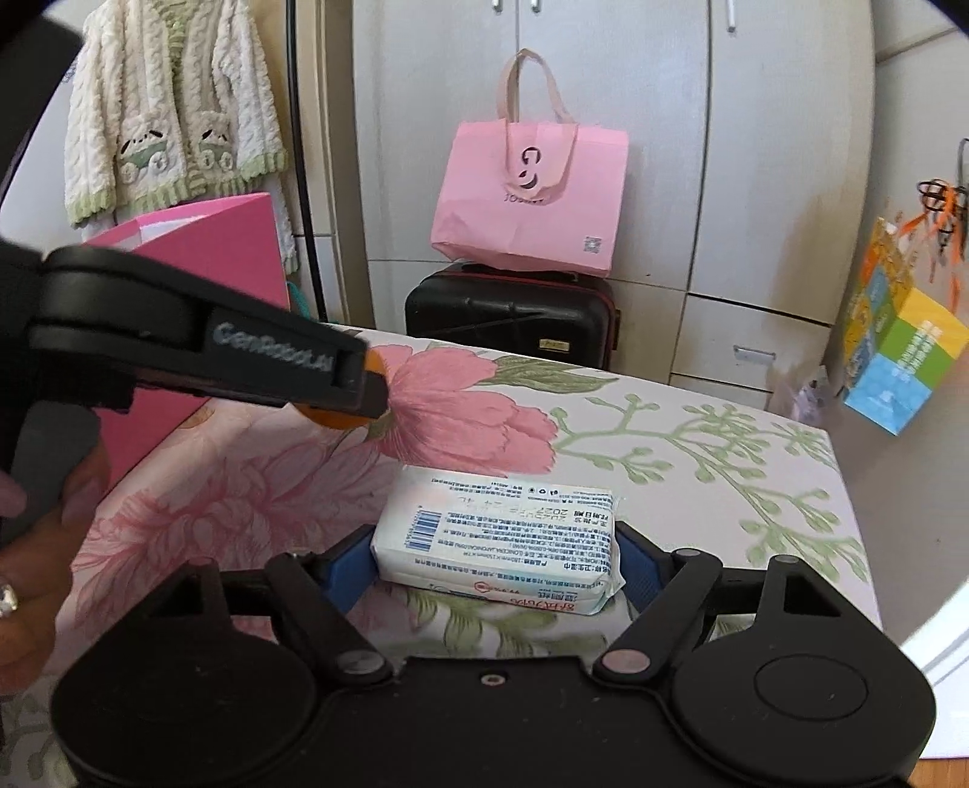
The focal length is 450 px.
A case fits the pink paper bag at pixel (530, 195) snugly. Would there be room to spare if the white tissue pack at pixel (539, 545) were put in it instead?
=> Yes
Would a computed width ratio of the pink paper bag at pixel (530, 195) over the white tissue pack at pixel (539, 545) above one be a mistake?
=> No
